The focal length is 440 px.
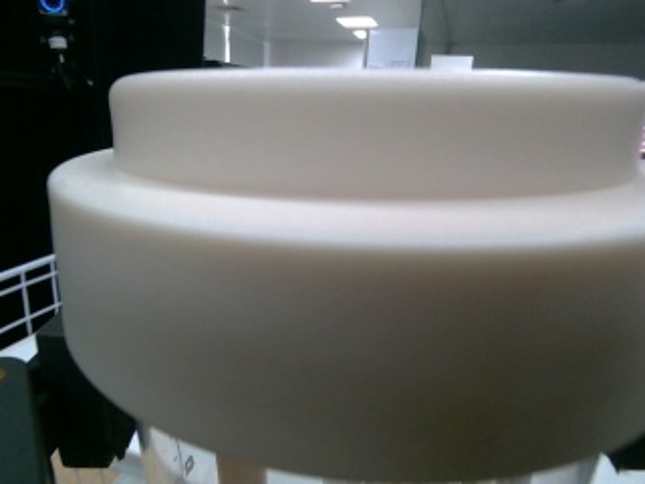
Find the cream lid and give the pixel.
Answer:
(388, 263)

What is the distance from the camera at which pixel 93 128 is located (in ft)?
4.11

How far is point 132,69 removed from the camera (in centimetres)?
125.0

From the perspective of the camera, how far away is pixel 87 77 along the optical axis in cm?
120.7

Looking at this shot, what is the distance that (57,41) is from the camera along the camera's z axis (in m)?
1.17

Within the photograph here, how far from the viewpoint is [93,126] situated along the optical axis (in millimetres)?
1252
